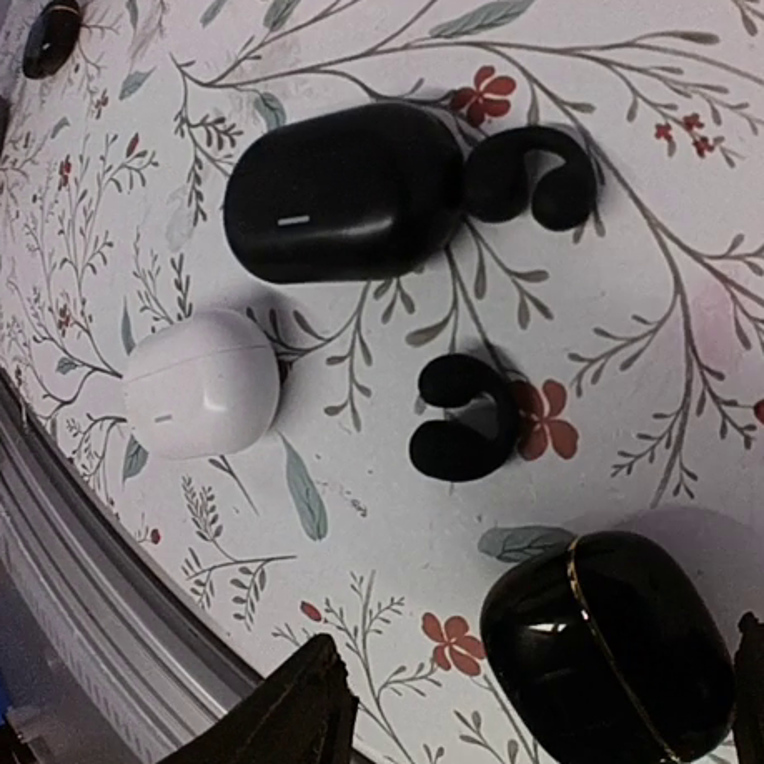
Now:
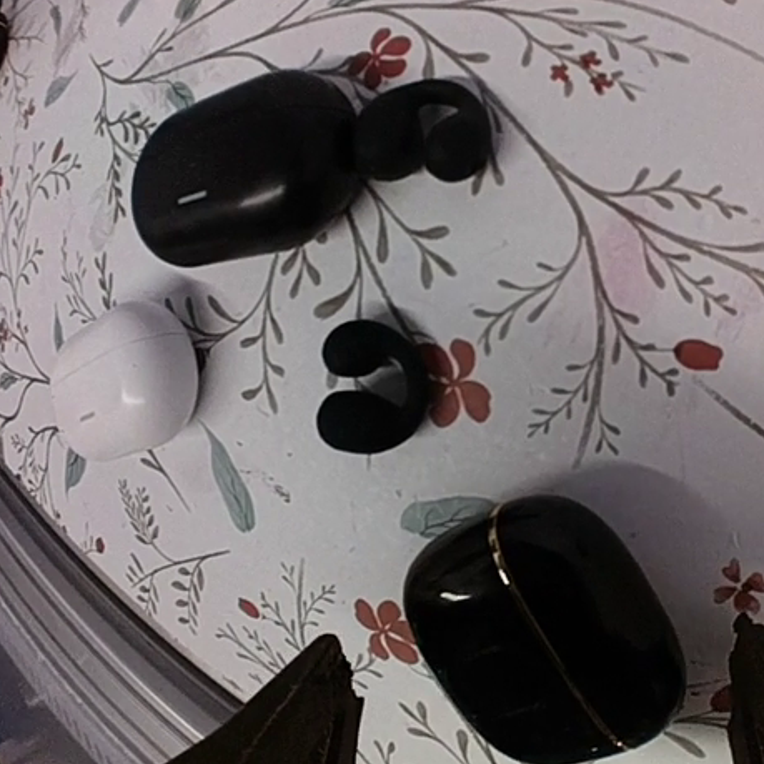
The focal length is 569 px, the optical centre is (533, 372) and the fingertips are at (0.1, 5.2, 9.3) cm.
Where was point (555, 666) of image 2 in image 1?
[624, 694]
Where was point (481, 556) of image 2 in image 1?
[559, 584]
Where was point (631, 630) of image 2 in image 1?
[696, 664]
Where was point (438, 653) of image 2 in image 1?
[510, 671]
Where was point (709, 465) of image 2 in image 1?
out of view
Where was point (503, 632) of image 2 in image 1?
[576, 656]
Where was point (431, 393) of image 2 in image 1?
[521, 428]
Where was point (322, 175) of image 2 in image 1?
[428, 211]
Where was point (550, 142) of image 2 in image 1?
[651, 200]
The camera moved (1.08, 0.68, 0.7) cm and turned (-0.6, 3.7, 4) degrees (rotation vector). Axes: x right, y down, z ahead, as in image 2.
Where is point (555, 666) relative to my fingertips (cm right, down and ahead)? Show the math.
Same point in image 1: (624, 694)
Lens distortion: too large to triangulate
Estimated depth ≈ 7.5 cm
Right of the camera ≈ 0.3 cm
Down from the camera ≈ 4.2 cm
From the fingertips = (right, down, depth) − fingertips = (0.3, 4.2, 7.5) − (0.1, 5.2, 9.3) = (0.2, -1.0, -1.8) cm
Between the fingers? maybe
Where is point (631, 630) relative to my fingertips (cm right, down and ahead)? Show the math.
Same point in image 1: (696, 664)
Lens distortion: too large to triangulate
Estimated depth ≈ 7.5 cm
Right of the camera ≈ 1.4 cm
Down from the camera ≈ 3.7 cm
From the fingertips = (right, down, depth) − fingertips = (1.4, 3.7, 7.5) − (0.1, 5.2, 9.3) = (1.3, -1.5, -1.8) cm
Between the fingers? no
